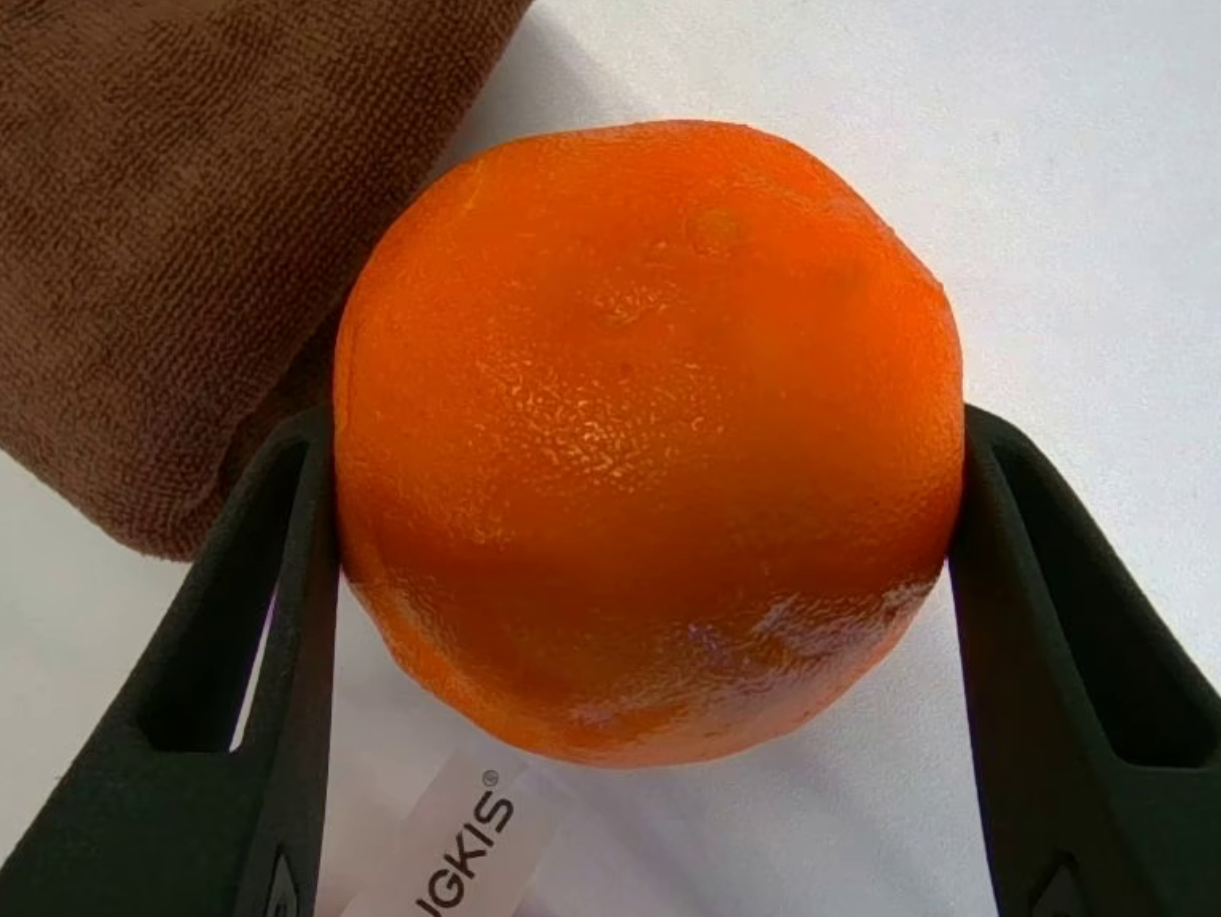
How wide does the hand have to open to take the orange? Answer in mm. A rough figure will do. 67
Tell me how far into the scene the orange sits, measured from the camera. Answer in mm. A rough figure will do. 96
